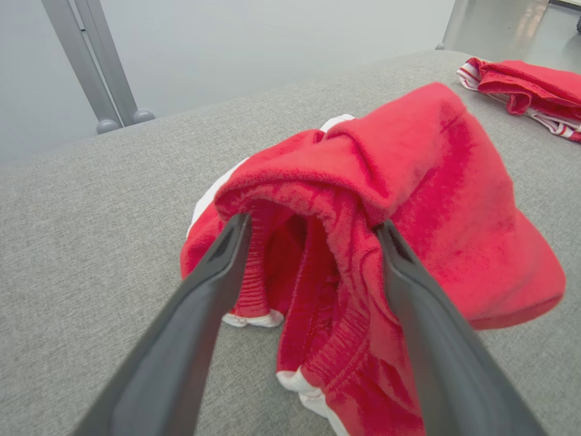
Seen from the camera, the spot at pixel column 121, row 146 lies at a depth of 29.3 cm.
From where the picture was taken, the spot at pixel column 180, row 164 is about 26.4 cm away.
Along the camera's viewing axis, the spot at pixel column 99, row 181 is 24.8 cm out.
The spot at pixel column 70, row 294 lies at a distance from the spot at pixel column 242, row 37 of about 59.9 cm.
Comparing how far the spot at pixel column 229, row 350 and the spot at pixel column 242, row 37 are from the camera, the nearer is the spot at pixel column 229, row 350.
